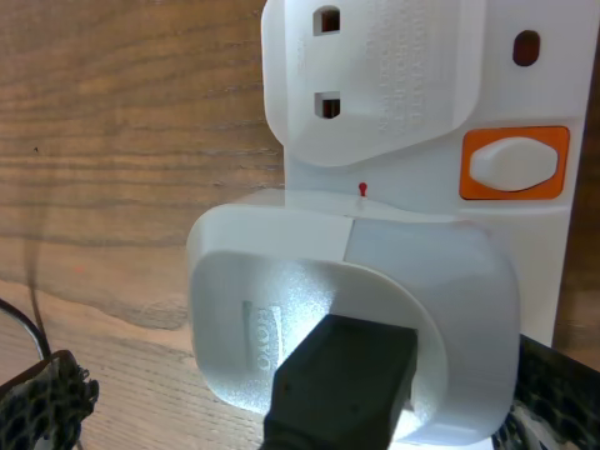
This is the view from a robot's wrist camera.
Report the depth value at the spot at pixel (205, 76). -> 134 mm from the camera.
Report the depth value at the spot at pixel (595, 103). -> 101 mm from the camera.
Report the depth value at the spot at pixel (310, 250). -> 75 mm from the camera.
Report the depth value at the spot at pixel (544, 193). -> 92 mm from the camera.
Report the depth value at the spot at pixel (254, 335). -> 84 mm from the camera.
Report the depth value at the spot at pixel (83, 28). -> 146 mm from the camera.
